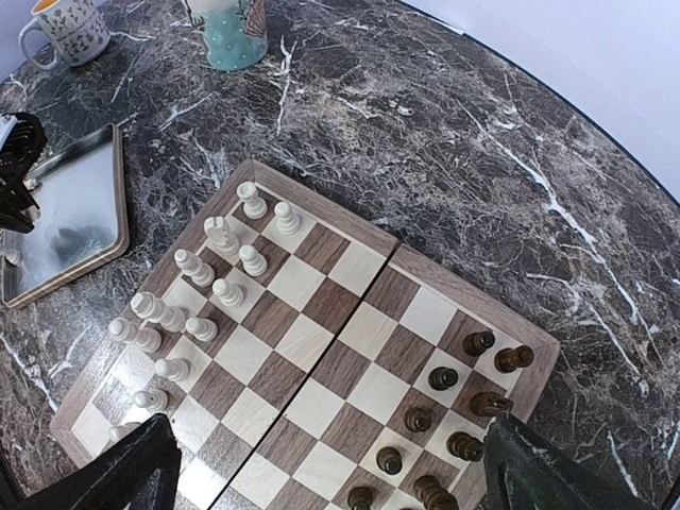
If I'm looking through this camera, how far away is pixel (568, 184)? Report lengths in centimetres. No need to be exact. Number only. 30
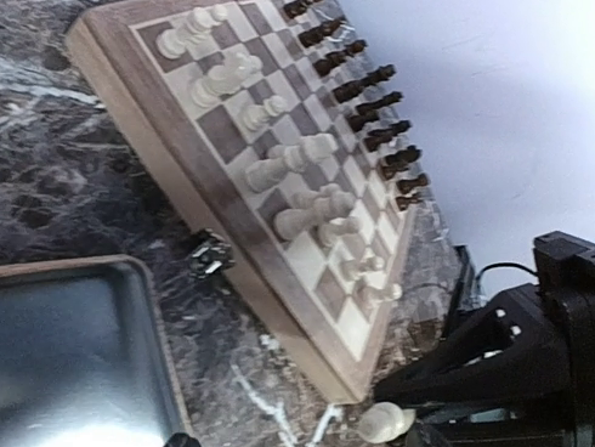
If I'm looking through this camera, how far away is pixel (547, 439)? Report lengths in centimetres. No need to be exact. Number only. 12
